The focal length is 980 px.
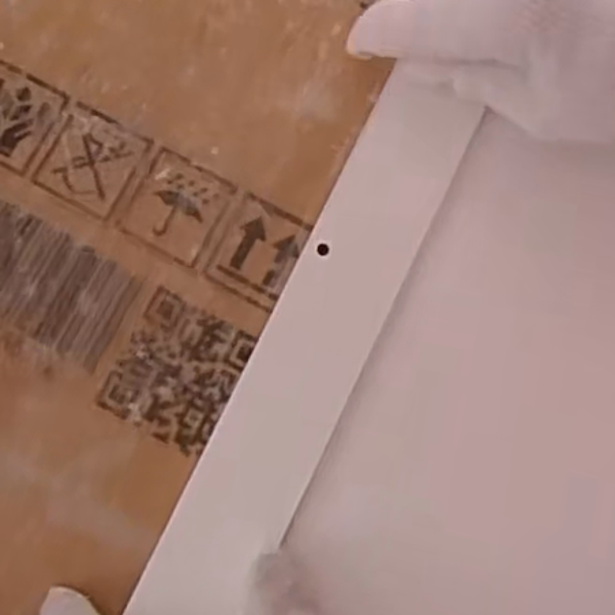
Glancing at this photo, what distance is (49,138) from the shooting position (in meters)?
0.388

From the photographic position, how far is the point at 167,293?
0.386m

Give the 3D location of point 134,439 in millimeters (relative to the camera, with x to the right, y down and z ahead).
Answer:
(-66, 48, 382)

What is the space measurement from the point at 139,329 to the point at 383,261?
0.098m

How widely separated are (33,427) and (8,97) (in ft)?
0.428

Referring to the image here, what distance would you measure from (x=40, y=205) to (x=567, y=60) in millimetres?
209

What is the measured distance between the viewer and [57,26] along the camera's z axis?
15.31 inches

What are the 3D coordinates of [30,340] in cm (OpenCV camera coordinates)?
(-10.6, 1.1, 38.1)

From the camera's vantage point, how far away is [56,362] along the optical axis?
38.2 cm

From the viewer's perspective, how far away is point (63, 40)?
389 millimetres

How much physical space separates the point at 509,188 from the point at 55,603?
22.7 cm

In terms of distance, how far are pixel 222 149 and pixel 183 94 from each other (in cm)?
2.8

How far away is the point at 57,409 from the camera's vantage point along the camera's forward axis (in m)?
0.381

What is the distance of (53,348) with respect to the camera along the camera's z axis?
38.2cm

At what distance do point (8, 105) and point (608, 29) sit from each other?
23.4 centimetres

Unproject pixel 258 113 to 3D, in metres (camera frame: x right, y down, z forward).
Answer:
(-0.020, -0.079, 0.391)

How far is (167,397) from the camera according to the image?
1.259 ft

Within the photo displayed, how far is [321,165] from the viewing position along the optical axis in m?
0.390
